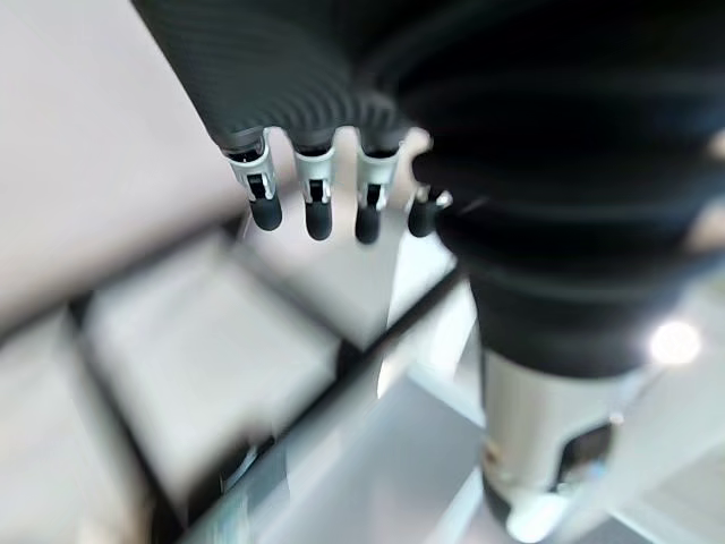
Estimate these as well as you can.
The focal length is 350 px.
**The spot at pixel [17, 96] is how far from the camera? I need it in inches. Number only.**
10.5

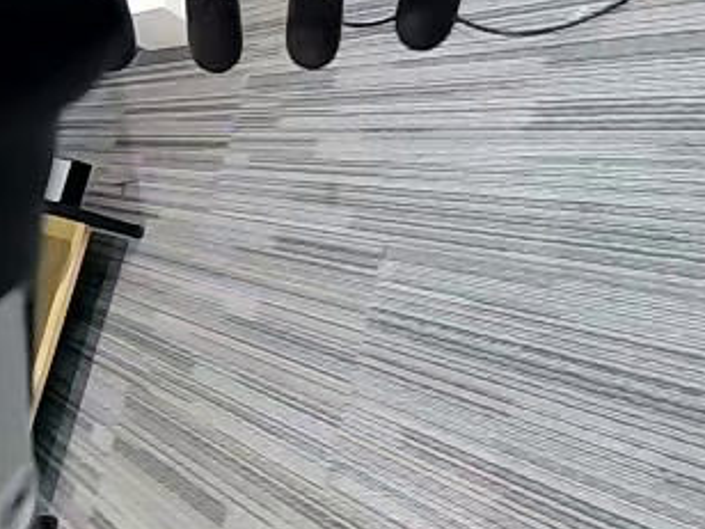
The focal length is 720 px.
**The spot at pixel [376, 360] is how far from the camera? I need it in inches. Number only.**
34.3

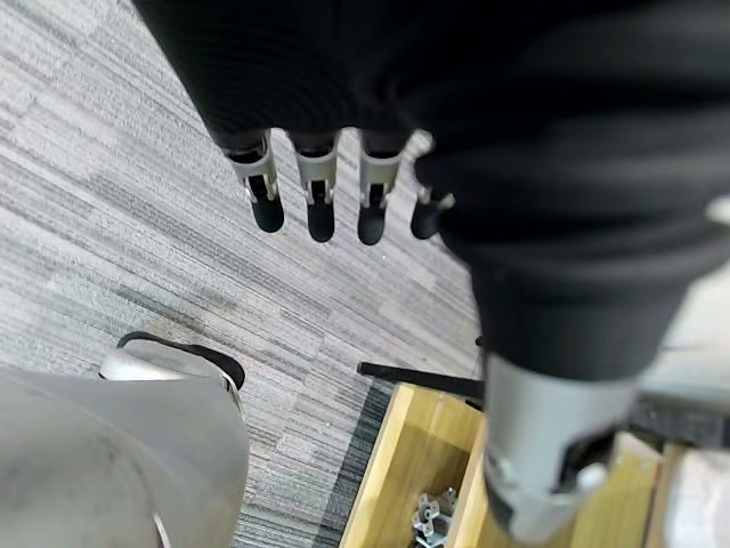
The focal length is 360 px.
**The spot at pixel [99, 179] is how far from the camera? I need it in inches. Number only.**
19.6

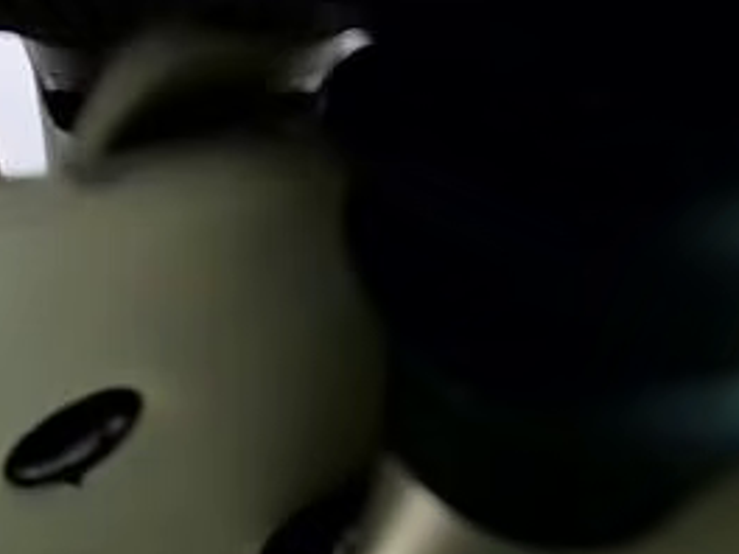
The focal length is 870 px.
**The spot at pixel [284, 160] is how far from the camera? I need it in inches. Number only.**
3.2

